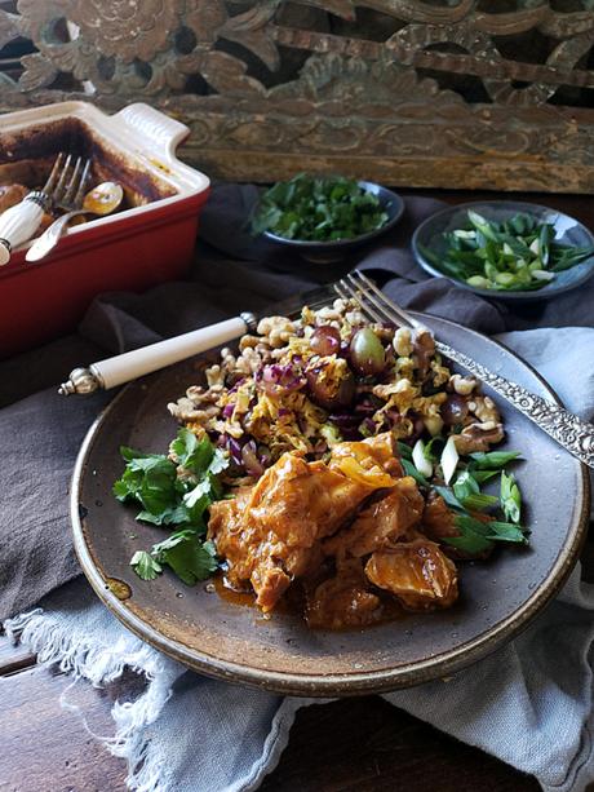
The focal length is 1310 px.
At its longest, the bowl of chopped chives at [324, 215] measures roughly 4.5 inches.
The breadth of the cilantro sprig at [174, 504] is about 2.3 inches.
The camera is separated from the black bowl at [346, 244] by 36.9 inches.
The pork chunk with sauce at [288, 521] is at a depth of 25.6 inches.
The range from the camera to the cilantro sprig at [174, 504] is 28.5 inches.
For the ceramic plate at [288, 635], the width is 9.8 inches.
